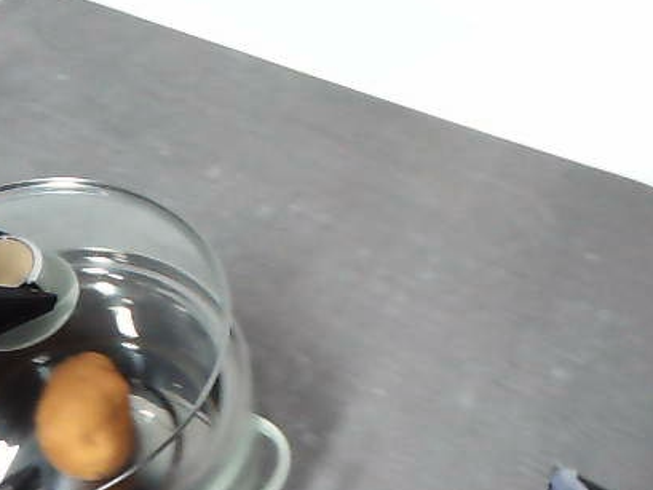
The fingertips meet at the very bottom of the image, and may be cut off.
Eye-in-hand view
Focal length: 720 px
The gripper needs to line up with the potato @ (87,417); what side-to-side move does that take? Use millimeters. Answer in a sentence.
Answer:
Seen from the wrist camera, the potato @ (87,417) is offset from the fingertips by 142 mm to the left.
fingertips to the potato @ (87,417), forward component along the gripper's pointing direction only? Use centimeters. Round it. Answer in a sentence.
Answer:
Looking down the gripper's axis, the fingertips are behind the potato @ (87,417) by 32 cm.
